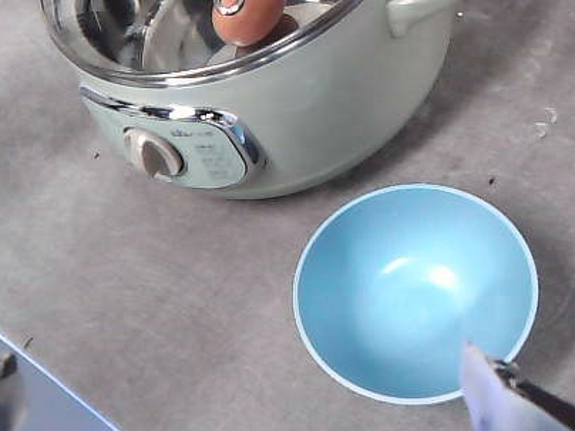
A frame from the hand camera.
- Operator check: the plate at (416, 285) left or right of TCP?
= right
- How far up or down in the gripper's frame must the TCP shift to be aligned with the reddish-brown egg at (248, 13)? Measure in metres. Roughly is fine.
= up by 0.06
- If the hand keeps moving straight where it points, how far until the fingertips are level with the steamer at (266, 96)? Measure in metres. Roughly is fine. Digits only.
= 0.22
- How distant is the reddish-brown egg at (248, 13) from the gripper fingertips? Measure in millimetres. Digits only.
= 334
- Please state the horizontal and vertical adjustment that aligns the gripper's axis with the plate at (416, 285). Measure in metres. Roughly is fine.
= right by 0.10 and down by 0.08
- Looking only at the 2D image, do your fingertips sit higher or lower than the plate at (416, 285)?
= lower
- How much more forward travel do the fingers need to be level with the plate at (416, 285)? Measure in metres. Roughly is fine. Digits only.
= 0.22
